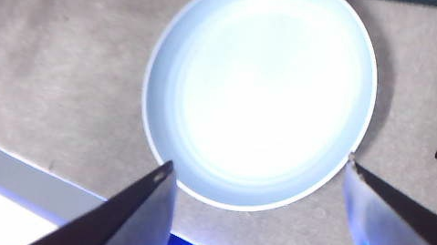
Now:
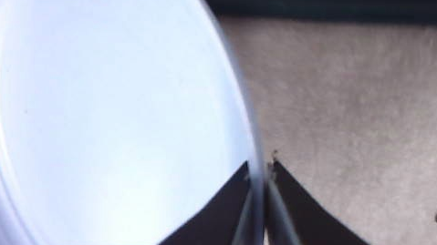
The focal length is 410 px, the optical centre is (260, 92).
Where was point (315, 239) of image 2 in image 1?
on the gripper
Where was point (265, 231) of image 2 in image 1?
on the gripper
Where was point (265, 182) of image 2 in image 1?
on the gripper
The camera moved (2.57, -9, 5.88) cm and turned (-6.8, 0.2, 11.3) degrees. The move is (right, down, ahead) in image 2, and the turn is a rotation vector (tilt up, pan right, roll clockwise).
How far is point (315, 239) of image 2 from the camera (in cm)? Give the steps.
Match in image 1: it moves with the camera, so can't triangulate
Depth by eye ≈ 8.4 cm
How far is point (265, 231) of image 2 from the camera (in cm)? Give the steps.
Match in image 1: it moves with the camera, so can't triangulate
Depth by eye ≈ 12.2 cm
